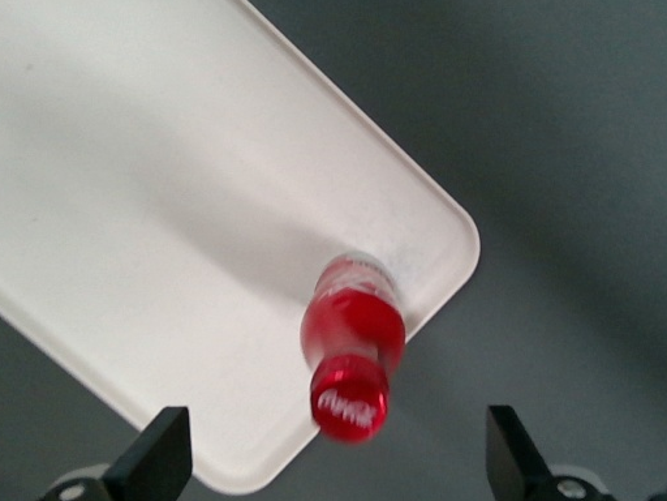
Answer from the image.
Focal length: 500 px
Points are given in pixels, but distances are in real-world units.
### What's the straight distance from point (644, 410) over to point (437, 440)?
15.8 cm.

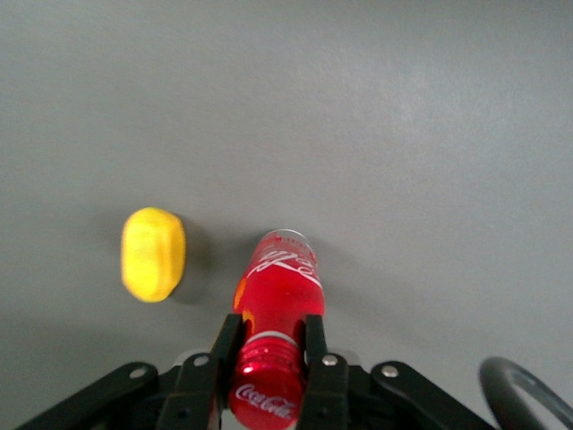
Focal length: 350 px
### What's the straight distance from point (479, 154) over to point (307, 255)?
18.4 cm.

